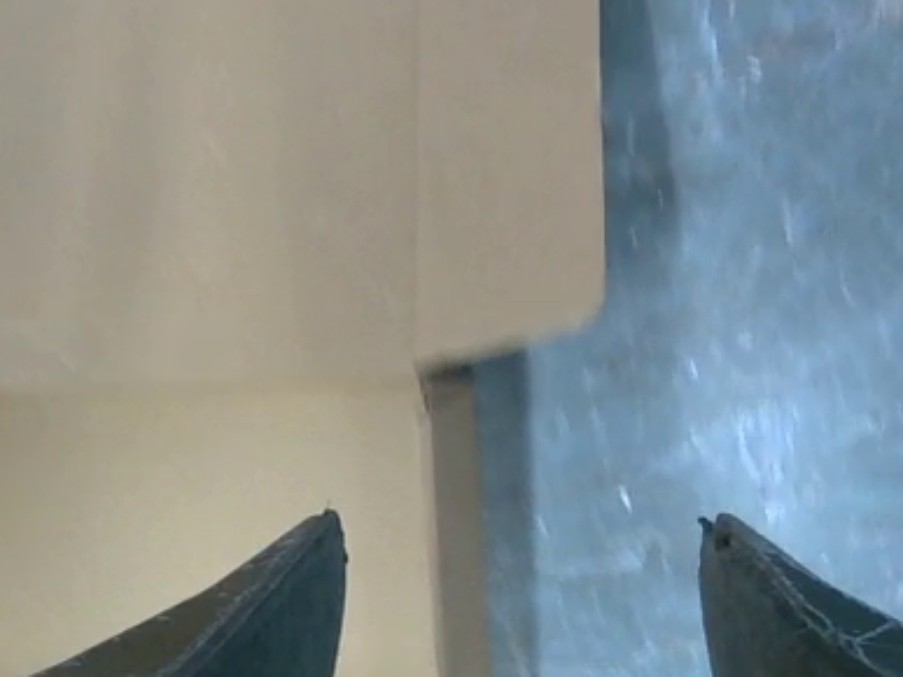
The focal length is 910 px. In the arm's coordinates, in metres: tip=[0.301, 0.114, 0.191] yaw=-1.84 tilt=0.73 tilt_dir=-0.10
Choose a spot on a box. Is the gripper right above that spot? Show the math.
Box: pixel (176, 164)
Spot straight below the gripper: (597, 396)
Gap right in the image: about -0.153 m
Gap up in the image: about 0.081 m
Image right, in the arm's axes = (cos(yaw), sin(yaw)) = (cos(-1.84), sin(-1.84)) = (-0.266, -0.964)
Image up, in the arm's axes = (-sin(yaw), cos(yaw)) = (0.964, -0.266)
Move = gap right * image right + gap up * image up = -0.153 * (-0.266, -0.964) + 0.081 * (0.964, -0.266) = (0.119, 0.126) m
Target = tip + move = (0.301, 0.114) + (0.119, 0.126) = (0.420, 0.240) m
Length of the move = sqrt(0.119^2 + 0.126^2) = 0.173 m
Lined up (within 0.02 m)? 0.173 >= 0.02, so no
